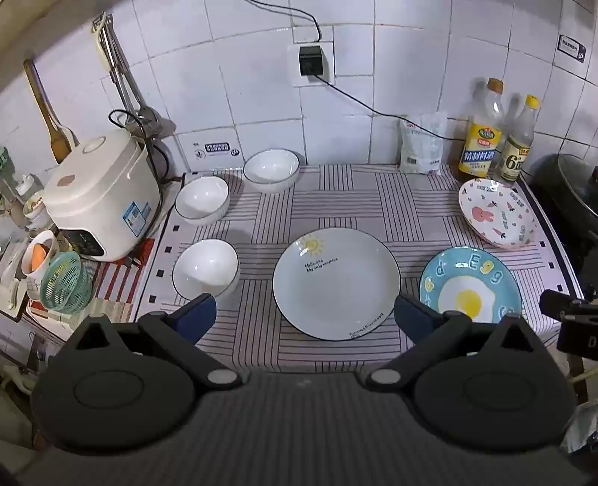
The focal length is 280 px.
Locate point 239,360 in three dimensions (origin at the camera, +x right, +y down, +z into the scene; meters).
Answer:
(-0.093, 0.186, 0.383)

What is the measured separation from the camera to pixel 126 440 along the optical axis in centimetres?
3.4

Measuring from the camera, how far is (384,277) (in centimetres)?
43.7

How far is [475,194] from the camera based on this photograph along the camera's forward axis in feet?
1.72

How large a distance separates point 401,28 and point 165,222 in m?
0.63

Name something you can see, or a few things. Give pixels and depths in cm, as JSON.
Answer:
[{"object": "round white sun plate", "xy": [336, 284], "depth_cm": 45.1}, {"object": "rounded cream rice cooker", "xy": [101, 194], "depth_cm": 40.5}, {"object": "table", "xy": [336, 194], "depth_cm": 58.5}]

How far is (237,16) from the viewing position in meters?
0.38

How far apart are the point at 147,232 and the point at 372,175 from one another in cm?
52.4

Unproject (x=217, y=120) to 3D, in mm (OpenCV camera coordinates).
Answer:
(-179, -244, 547)

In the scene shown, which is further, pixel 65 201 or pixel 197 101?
pixel 197 101

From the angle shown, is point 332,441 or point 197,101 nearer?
point 332,441

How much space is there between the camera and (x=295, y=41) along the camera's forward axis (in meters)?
0.42

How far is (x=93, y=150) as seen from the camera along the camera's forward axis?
1.556ft

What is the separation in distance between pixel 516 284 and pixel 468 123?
1.174 feet

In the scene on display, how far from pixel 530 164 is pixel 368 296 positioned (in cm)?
60.4

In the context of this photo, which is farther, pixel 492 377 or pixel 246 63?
pixel 246 63

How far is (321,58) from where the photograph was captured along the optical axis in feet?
1.37

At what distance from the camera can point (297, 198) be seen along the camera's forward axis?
0.59 meters
